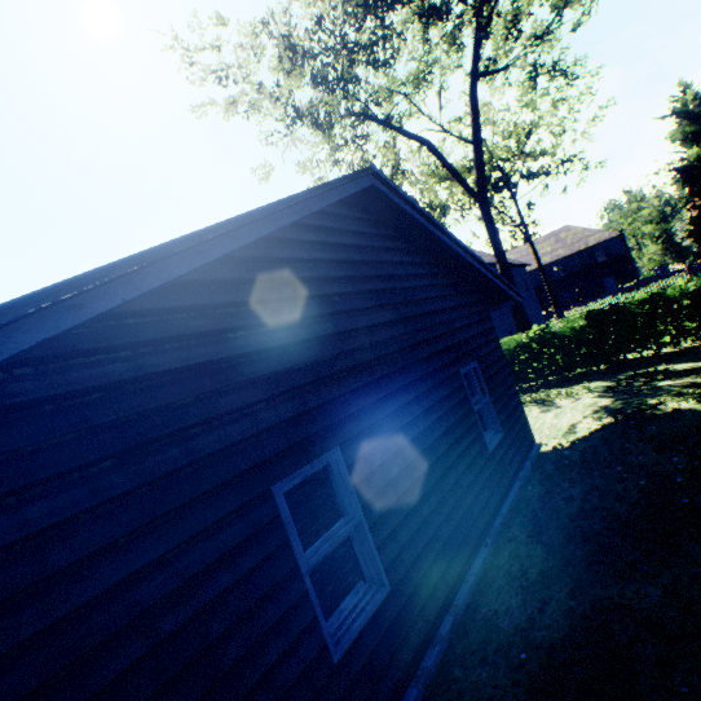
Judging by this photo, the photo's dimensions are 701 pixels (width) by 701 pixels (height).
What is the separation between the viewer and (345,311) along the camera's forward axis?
17.2ft

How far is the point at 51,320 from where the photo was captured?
6.66 ft

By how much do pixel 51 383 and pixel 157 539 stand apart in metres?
1.19

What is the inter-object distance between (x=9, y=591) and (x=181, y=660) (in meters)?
1.12

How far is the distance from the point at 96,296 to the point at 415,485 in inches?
169

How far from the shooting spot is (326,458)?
13.4 feet

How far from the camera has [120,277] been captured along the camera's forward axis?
237cm

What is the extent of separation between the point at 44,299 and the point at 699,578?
553 cm

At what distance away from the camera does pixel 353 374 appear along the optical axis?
4944mm

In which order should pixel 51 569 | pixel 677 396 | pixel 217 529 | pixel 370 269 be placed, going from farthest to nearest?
1. pixel 677 396
2. pixel 370 269
3. pixel 217 529
4. pixel 51 569

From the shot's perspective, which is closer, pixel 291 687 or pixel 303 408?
pixel 291 687

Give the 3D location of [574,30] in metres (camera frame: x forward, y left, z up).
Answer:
(17.35, -8.64, 12.38)

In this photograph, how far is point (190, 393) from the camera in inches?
123

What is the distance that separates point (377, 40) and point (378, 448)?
539 inches

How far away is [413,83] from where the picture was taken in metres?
18.8

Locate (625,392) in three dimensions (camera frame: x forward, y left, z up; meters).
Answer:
(10.20, -6.48, -1.02)

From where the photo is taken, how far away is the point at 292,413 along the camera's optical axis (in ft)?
12.9

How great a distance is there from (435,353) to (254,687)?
5.27 m

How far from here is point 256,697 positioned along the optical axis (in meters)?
2.76

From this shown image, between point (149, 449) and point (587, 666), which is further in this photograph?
point (587, 666)

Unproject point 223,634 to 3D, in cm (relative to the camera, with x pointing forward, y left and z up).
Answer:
(272, 89, -197)

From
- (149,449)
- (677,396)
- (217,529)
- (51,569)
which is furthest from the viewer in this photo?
(677,396)

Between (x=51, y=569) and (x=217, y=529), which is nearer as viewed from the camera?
(x=51, y=569)
